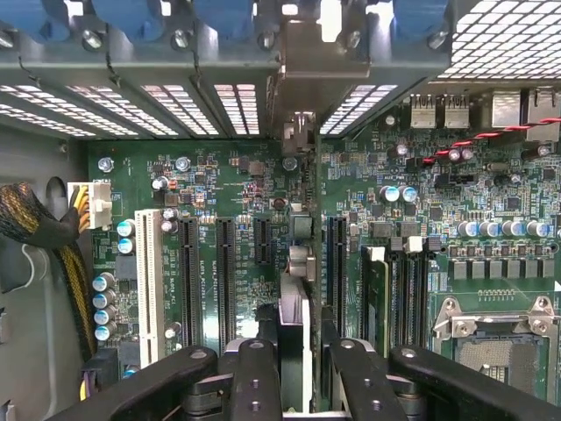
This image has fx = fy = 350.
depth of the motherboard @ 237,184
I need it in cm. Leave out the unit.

19.0

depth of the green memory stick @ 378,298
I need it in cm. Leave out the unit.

17.4

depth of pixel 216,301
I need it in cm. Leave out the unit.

19.2

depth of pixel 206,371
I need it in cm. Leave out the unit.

9.8

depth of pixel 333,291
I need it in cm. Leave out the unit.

19.2

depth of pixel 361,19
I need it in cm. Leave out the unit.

8.1

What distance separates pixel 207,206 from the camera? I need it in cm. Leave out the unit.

19.0

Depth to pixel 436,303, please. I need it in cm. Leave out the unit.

19.9

